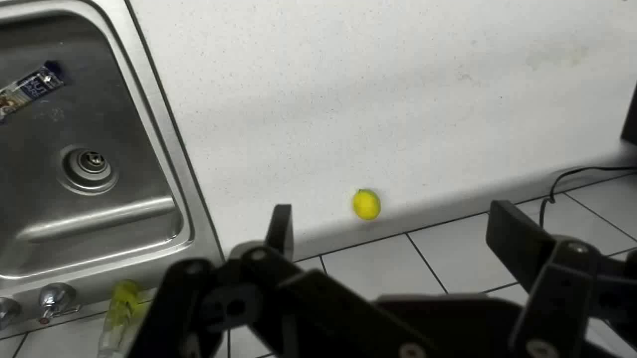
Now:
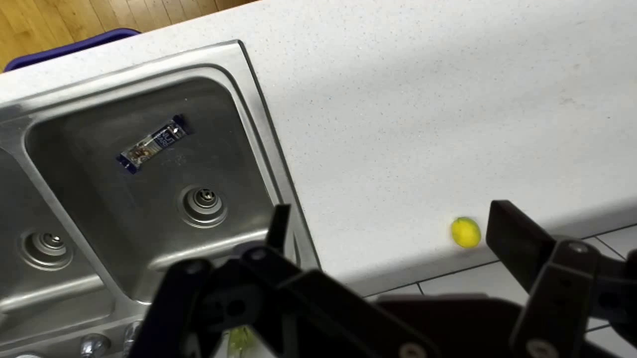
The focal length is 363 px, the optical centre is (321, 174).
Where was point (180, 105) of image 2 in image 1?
[54, 49]
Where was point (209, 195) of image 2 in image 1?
[97, 159]
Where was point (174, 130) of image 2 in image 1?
[46, 78]
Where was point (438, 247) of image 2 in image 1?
[340, 219]
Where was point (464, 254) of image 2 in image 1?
[366, 226]
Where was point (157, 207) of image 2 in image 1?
[29, 169]
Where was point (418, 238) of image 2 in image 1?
[321, 210]
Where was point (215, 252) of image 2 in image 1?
[102, 221]
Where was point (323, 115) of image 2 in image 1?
[216, 70]
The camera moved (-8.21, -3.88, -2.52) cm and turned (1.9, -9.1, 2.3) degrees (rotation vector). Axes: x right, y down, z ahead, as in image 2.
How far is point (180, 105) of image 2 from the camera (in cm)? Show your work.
Same point in image 1: (54, 49)
Lens distortion: small
With the camera's turn undone = (54, 49) rotated by (-1.9, 9.1, -2.3) degrees = (132, 82)
Parallax in x = 132 - 180 = -48 px
Pixels from centre = 132 - 321 = -189 px
Depth = (focal length × move right - pixels from centre × move ahead) / parallax = (363 × (-8.21) - (-189) × (-2.52)) / (-48) = (-2980.23 - 476.28) / (-48) = -3456.51 / (-48) = 72.0 cm
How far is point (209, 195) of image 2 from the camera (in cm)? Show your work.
Same point in image 1: (97, 159)
Lens distortion: small
With the camera's turn undone = (97, 159) rotated by (-1.9, 9.1, -2.3) degrees = (170, 179)
Parallax in x = 170 - 209 = -39 px
Pixels from centre = 170 - 321 = -151 px
Depth = (focal length × move right - pixels from centre × move ahead) / parallax = (363 × (-8.21) - (-151) × (-2.52)) / (-39) = (-2980.23 - 380.52) / (-39) = -3360.75 / (-39) = 86.2 cm
